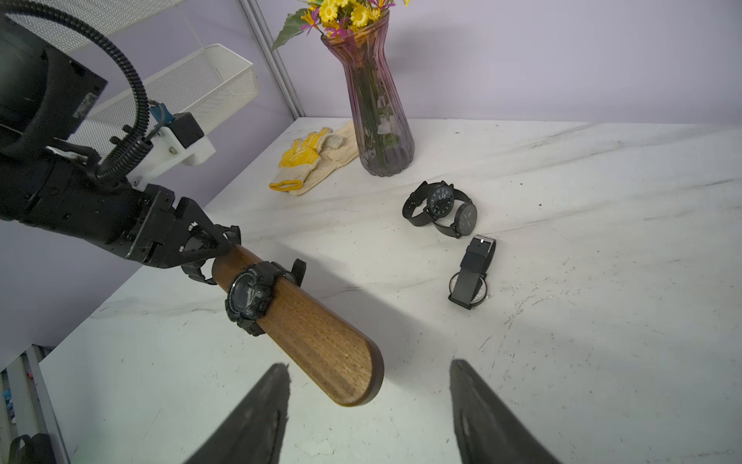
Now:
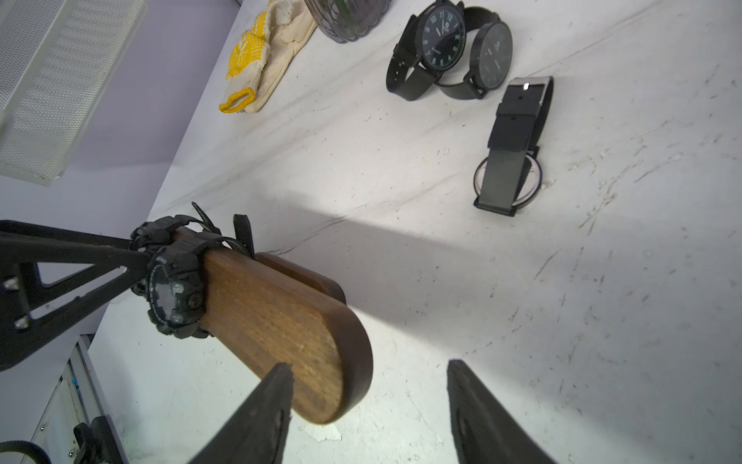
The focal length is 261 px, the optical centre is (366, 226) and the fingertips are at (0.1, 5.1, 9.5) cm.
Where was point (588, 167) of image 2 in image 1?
[510, 292]
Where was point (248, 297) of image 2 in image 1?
[312, 317]
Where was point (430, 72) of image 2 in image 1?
[431, 215]
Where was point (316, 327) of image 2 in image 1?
[360, 345]
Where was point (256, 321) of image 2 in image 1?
[315, 333]
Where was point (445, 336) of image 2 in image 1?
[421, 380]
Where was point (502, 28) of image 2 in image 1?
[472, 207]
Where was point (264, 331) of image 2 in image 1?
[319, 341]
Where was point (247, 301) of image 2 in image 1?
[310, 319]
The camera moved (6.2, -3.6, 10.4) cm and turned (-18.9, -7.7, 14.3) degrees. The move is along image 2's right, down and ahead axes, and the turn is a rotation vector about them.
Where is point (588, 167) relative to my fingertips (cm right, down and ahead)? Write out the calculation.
Same point in image 1: (510, 292)
Lens distortion: small
Without the rotation = (510, 292) rotated by (18.9, 7.7, -14.3) degrees = (561, 162)
Shift in x = 561 - 588 = -27 px
Pixels from centre = 561 - 366 = 195 px
Depth = (focal length · move right - pixels from centre · move ahead) / shift = (261 · 6.2 - 195 · 10.4) / (-27) = (1618.2 - 2028) / (-27) = -409.8 / (-27) = 15.2 cm
Right of the camera ≈ 13.0 cm
Down from the camera ≈ -3.2 cm
From the fingertips = (right, down, depth) - fingertips = (13.0, -3.2, 15.2) - (0.1, 5.1, 9.5) = (12.9, -8.3, 5.7) cm
Would the fingertips close on that exact spot? no
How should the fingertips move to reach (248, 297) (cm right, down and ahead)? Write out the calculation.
Same point in image 1: (312, 317)
Lens distortion: small
Without the rotation = (312, 317) rotated by (18.9, 7.7, -14.3) degrees = (362, 233)
Shift in x = 362 - 248 = 114 px
Pixels from centre = 362 - 366 = -4 px
Depth = (focal length · move right - pixels from centre · move ahead) / shift = (261 · 6.2 - (-4) · 10.4) / 114 = (1618.2 - (-41.6)) / 114 = 1659.8 / 114 = 14.6 cm
Right of the camera ≈ -6.6 cm
Down from the camera ≈ 3.7 cm
From the fingertips = (right, down, depth) - fingertips = (-6.6, 3.7, 14.6) - (0.1, 5.1, 9.5) = (-6.7, -1.4, 5.1) cm
Would the fingertips close on that exact spot? no
